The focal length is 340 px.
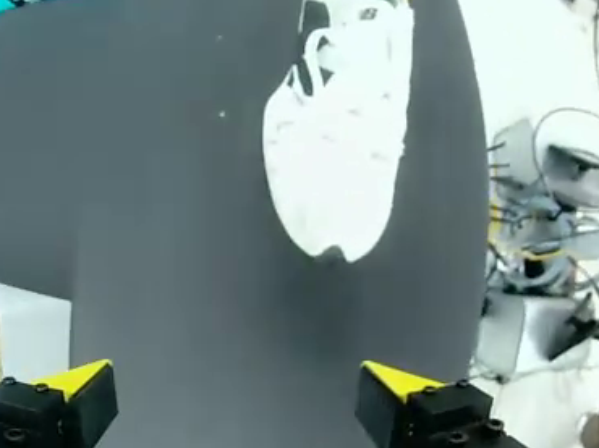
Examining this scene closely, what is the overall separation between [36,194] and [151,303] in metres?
0.16

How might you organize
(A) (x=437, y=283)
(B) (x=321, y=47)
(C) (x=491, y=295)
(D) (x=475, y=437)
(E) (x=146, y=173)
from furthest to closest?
(C) (x=491, y=295)
(A) (x=437, y=283)
(E) (x=146, y=173)
(B) (x=321, y=47)
(D) (x=475, y=437)

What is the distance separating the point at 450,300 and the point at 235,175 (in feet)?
0.74

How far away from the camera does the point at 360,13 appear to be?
0.22 metres

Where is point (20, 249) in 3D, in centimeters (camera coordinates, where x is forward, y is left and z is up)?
(24.5, 26.3, -2.3)

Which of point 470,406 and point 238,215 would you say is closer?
point 470,406

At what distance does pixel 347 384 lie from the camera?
0.28m

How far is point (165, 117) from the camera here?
0.914 ft

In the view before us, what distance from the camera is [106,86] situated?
274mm

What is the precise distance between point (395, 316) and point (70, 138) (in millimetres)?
343

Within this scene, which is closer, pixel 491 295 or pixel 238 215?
pixel 238 215

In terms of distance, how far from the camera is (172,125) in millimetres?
279

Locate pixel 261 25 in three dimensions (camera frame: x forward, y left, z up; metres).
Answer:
(0.302, 0.030, 0.201)

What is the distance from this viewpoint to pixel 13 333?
16.4 centimetres

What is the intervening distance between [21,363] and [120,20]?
0.35m

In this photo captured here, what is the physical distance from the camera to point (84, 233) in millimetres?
257

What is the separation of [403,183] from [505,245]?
87.9 centimetres

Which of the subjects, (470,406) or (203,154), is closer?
(470,406)

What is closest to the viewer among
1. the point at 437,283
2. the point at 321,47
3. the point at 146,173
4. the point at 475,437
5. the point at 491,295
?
the point at 475,437

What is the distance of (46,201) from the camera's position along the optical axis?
25.4 centimetres

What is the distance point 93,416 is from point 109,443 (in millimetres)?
245

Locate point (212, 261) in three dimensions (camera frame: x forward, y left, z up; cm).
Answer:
(27.1, 7.0, -3.0)

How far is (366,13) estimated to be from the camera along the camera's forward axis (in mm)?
220
